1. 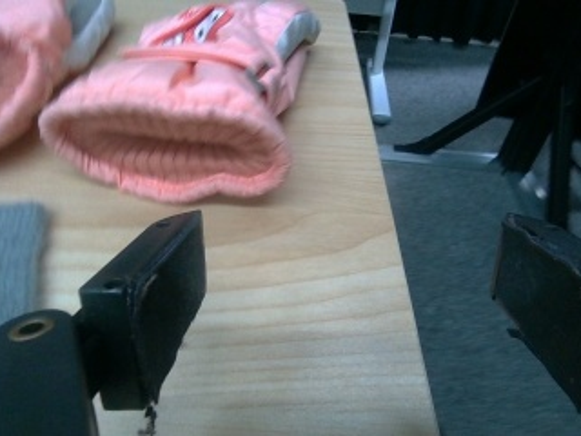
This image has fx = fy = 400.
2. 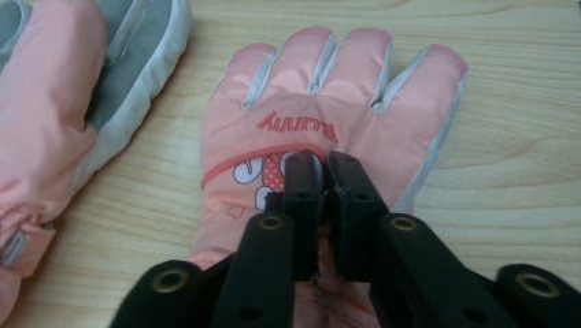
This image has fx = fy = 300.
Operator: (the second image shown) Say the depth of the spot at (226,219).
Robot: 10.5 centimeters
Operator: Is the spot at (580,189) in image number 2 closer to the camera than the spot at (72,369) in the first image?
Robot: no
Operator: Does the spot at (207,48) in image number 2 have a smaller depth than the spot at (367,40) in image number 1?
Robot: yes
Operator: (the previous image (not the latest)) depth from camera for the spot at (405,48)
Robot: 189.2 centimeters
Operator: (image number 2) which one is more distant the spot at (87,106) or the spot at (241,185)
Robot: the spot at (87,106)
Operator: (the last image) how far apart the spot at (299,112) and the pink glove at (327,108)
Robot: 1.2 centimeters
